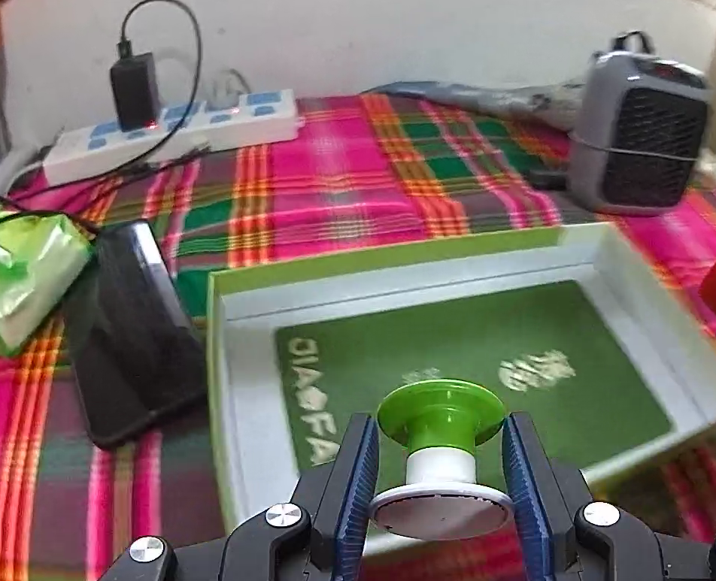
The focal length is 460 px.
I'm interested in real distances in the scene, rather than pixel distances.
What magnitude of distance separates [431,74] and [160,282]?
1.323ft

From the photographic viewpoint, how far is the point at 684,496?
0.543 feet

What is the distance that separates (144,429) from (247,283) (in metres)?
0.090

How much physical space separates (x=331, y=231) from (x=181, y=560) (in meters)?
0.249

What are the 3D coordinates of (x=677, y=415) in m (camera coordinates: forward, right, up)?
(0.198, 0.168, -0.067)

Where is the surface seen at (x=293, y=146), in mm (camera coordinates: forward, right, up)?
(400, -60, 128)

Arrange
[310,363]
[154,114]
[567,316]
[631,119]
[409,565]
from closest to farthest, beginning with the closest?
[409,565] < [310,363] < [567,316] < [631,119] < [154,114]

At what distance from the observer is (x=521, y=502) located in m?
0.084

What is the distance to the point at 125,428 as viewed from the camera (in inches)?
7.62

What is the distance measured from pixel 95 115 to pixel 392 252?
1.513 feet

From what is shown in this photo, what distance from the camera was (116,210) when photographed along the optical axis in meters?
0.336

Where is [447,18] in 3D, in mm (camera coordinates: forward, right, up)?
(460, 91, 314)

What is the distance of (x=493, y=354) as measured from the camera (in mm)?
231

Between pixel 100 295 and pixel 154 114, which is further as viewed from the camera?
pixel 154 114

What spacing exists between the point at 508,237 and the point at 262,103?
0.940 ft

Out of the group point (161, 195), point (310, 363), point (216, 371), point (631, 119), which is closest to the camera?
point (216, 371)

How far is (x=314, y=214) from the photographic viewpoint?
30.9cm

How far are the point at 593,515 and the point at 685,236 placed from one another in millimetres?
355

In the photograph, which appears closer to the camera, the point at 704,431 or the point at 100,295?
the point at 704,431

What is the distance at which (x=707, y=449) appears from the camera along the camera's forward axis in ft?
0.596

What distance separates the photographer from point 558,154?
0.406 metres

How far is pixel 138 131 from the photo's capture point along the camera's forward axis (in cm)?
38.4

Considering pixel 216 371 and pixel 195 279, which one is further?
pixel 195 279
